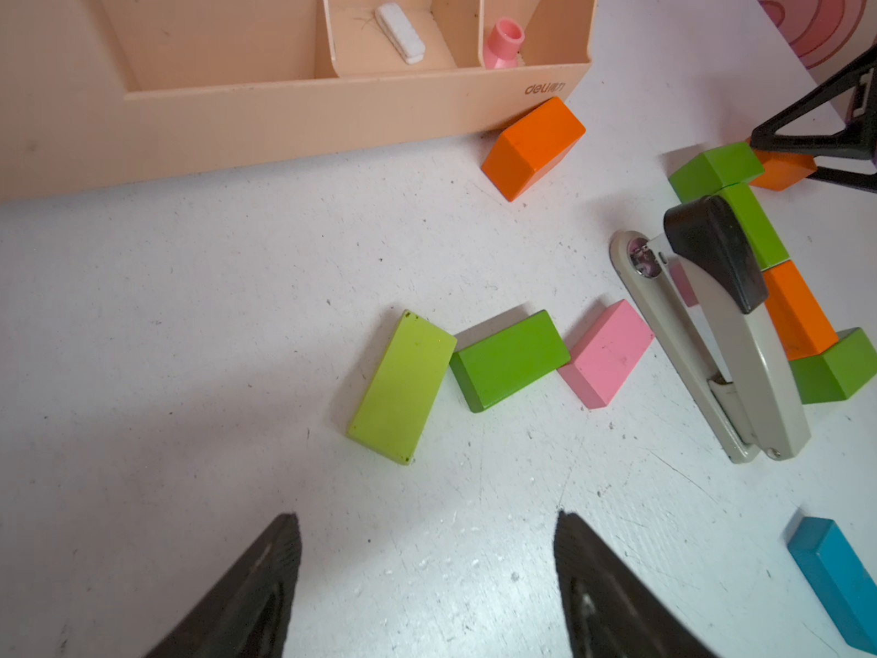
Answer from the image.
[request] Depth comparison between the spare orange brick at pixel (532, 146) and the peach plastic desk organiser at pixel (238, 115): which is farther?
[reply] the spare orange brick
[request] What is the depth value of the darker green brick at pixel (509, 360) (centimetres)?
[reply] 18.4 cm
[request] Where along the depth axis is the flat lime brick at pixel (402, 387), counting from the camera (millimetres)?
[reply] 164 mm
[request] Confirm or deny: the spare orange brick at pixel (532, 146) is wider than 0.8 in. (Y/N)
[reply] Y
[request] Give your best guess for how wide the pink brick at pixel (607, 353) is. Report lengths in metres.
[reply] 0.032 m
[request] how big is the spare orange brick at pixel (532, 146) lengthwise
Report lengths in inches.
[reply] 2.5 in
